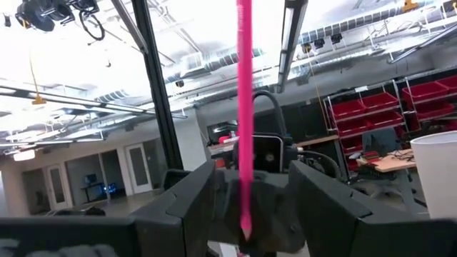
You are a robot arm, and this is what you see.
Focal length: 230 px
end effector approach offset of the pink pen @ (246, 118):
2.3 cm
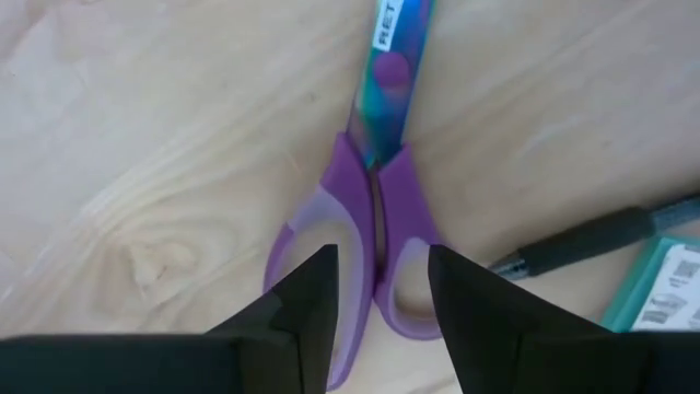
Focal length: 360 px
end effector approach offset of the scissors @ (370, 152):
0.8 cm
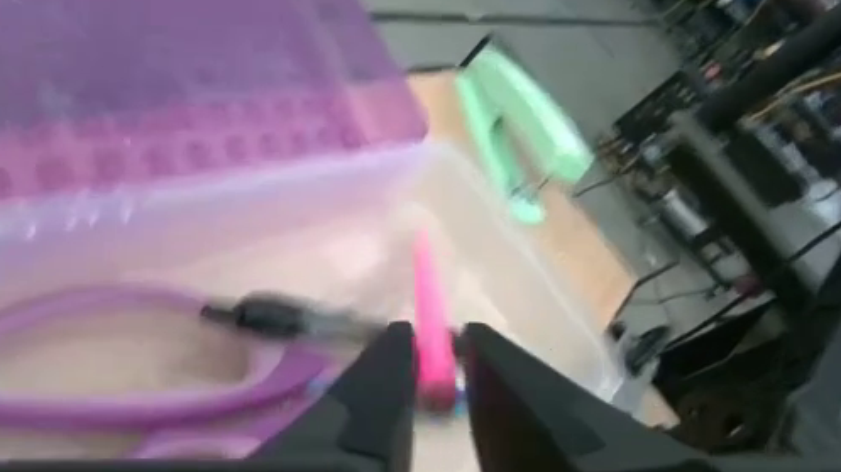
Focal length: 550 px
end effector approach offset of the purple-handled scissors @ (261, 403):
3.0 cm
